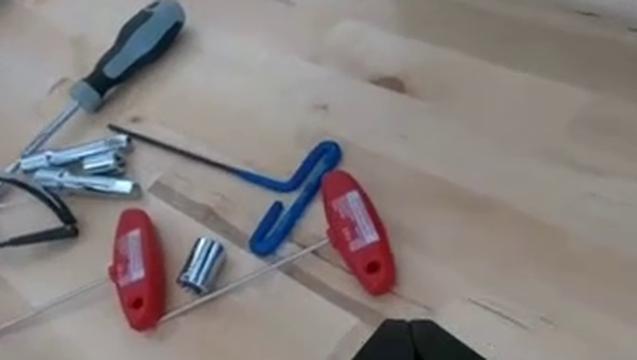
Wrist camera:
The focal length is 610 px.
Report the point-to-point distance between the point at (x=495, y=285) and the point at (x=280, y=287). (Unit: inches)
4.1 in
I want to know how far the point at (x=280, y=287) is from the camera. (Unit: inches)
11.8 in
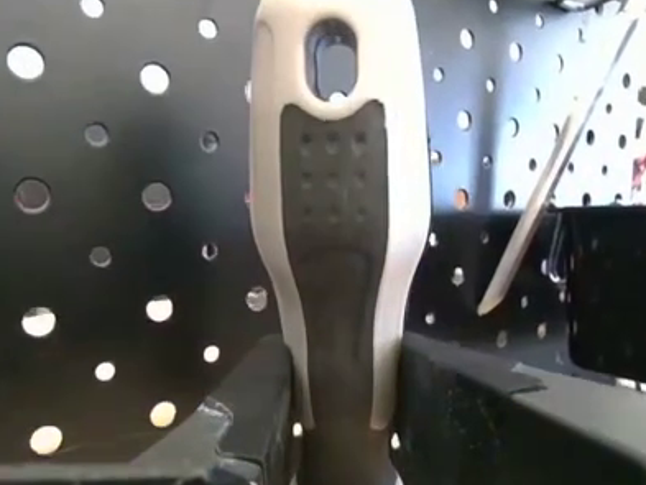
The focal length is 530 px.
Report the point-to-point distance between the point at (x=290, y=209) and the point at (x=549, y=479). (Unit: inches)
2.0 in
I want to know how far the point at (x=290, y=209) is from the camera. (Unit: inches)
3.3 in
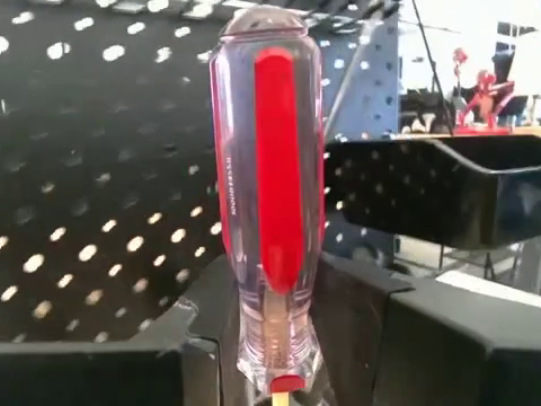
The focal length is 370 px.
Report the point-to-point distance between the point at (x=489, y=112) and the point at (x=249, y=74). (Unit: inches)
88.1 in
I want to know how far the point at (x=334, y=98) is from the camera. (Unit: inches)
10.2 in
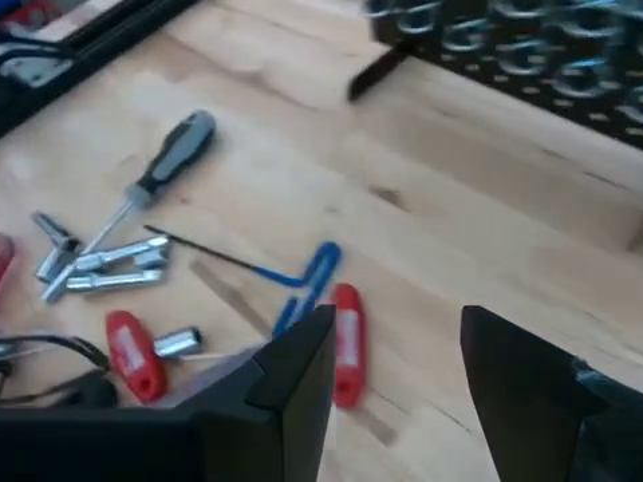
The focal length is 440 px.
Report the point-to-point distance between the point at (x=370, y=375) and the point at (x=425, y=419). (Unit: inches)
1.6 in
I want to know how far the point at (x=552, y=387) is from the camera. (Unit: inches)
2.5 in
